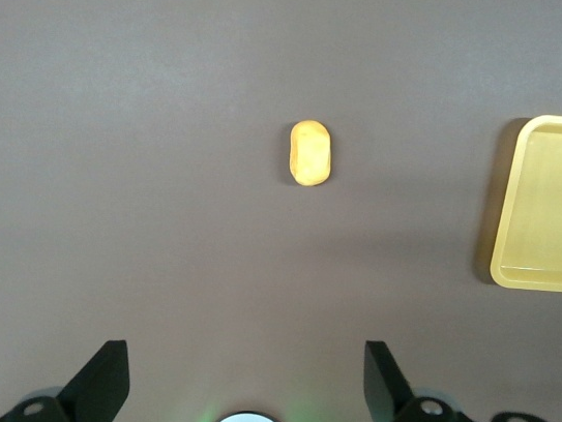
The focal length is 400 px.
Question: For this image, is pixel (301,317) less than 1000 millimeters away from the camera? Yes or no?
Answer: yes

Question: For this image, is pixel (10,307) less than 400 millimeters away from the camera? Yes or no?
Answer: no

Question: For this image, is pixel (535,289) less than 370 millimeters away from the camera? Yes or no?
Answer: no

